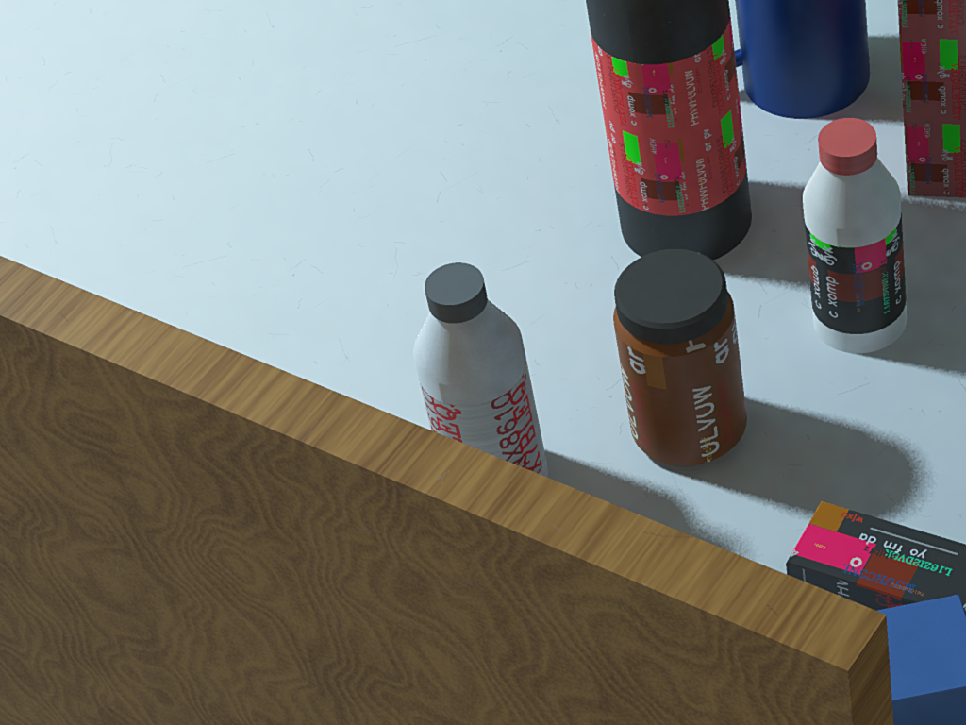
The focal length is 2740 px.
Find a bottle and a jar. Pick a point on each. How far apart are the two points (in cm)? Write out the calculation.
Bottle: pixel (476, 370), depth ≈ 137.5 cm
Jar: pixel (679, 357), depth ≈ 138.8 cm
Gap across the image ≈ 10.3 cm
Depth gap = 138.8 - 137.5 = 1.3 cm
Total distance = √(gap across the image² + depth gap²) = √(10.3² + 1.3²) = 10.4 cm
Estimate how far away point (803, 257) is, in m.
1.551
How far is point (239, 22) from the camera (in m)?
1.777
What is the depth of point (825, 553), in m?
1.349
